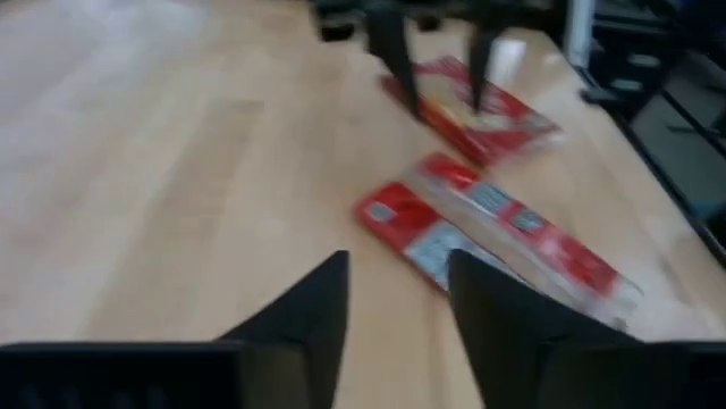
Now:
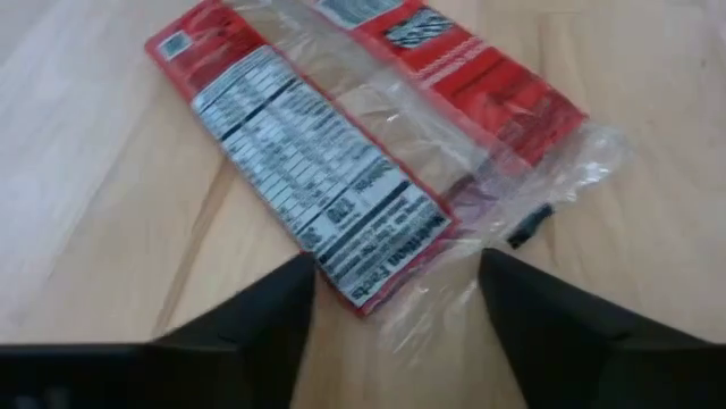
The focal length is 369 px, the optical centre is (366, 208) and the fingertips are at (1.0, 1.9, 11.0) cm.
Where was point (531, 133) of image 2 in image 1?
[599, 281]
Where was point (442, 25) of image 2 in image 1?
[537, 218]
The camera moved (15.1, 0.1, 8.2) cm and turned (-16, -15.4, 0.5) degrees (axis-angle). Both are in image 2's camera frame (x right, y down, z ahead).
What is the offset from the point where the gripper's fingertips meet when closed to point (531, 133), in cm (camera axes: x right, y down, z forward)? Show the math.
Same point in image 1: (599, 281)
Lens distortion: small
Without the rotation = (599, 281) rotated by (16, 15.4, -0.5) degrees = (765, 178)
Parallax in x = 765 - 531 = 234 px
Pixels from centre = 765 - 366 = 399 px
Depth = (focal length * move right - pixels from centre * move ahead) / parallax = (369 * 15.1 - 399 * 8.2) / 234 = (5571.9 - 3271.8) / 234 = 2300.1 / 234 = 9.8 cm
Right of the camera = (x - centre x) * depth / focal length = (531 - 366) * 9.8 / 369 = 4.4 cm
Down from the camera = (y - centre y) * depth / focal length = (133 - 208) * 9.8 / 369 = -2.0 cm
From the fingertips = (right, down, depth) - fingertips = (4.4, -2.0, 9.8) - (1.0, 1.9, 11.0) = (3.4, -3.9, -1.2) cm
If I closed now, would that point be between the fingertips? no
